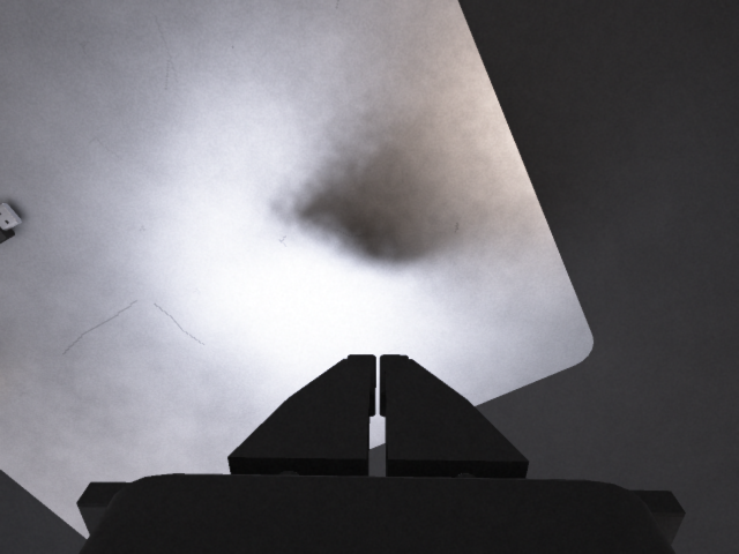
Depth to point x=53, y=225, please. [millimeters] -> 167
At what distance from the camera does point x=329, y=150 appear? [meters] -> 0.156
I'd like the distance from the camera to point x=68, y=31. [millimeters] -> 140
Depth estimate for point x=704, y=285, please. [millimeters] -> 179
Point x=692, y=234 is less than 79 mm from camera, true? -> no
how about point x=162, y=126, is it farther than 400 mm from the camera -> no
